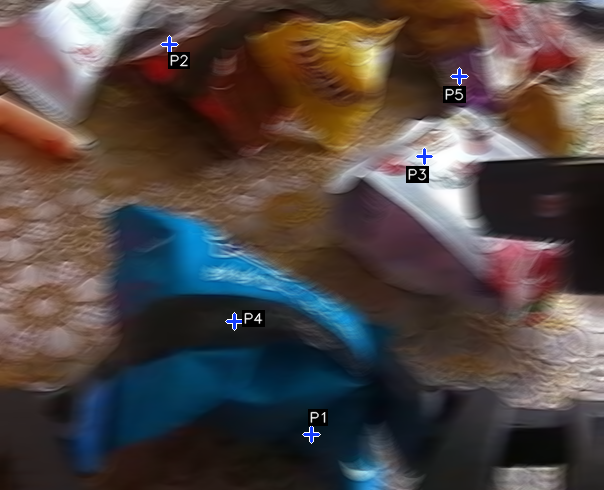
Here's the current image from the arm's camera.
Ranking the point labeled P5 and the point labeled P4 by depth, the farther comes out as the point labeled P5.
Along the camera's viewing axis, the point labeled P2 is 256 mm out.
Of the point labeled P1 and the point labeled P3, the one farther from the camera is the point labeled P3.
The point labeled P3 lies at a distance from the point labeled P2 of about 130 mm.
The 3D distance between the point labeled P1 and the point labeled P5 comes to 214 mm.
